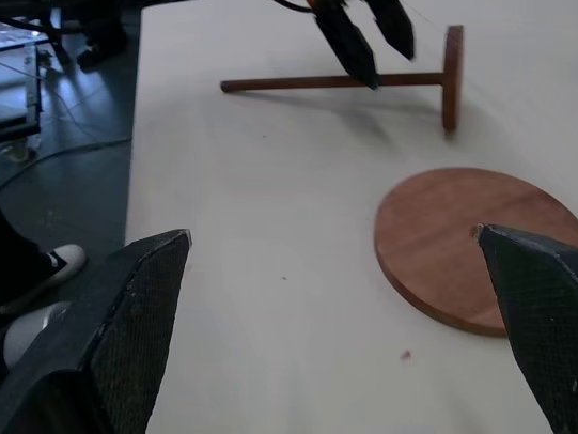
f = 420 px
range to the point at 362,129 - 14.9in.
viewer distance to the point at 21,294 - 43.3in.
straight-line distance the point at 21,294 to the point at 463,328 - 46.5in.
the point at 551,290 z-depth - 3.0in.
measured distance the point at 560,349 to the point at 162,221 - 11.3in.
